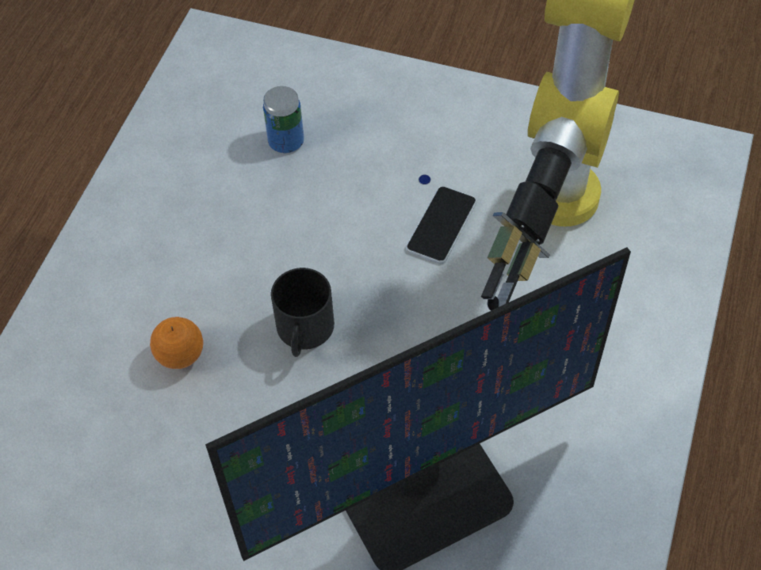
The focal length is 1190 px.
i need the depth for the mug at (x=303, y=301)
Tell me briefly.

Approximately 1.89 m.

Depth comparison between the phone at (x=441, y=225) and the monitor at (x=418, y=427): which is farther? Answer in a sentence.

That would be the phone.

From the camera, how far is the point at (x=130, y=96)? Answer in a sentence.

It's roughly 3.17 m from the lens.

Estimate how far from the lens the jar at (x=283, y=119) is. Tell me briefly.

Around 1.98 m.

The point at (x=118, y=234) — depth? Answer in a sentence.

The camera is 1.97 m from the point at (x=118, y=234).

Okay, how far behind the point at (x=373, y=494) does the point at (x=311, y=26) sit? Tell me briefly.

About 1.70 m.

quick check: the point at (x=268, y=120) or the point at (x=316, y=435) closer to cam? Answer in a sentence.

The point at (x=316, y=435) is nearer.

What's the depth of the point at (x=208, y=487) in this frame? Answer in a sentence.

I'd estimate 1.72 m.

